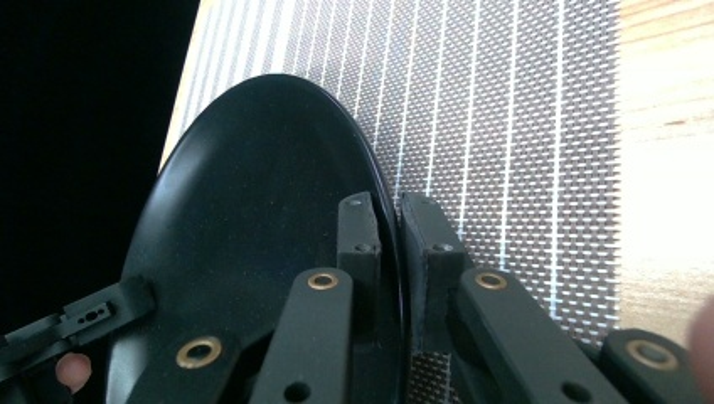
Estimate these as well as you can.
What's the camera depth reading for the point at x=440, y=186? Report lengths in cm. Roughly is fine. Write numbers in words.
Answer: Twelve centimetres
Please report the distance between the lens and the point at x=132, y=337. Report lengths in cm. Roughly is fine. Write numbers in words.
Answer: Twenty-one centimetres
How far from the point at x=479, y=226 is the point at x=669, y=211? Report lengths in cm. Roughly is fine. Write numbers in words.
Answer: Four centimetres
Under 26 centimetres from the camera, the point at x=211, y=234? Answer yes or no.
Answer: Yes
How far are the point at x=265, y=164 and the point at x=211, y=234 from each other? Report lengths in cm. Roughly is fine. Write numbers in words.
Answer: Six centimetres
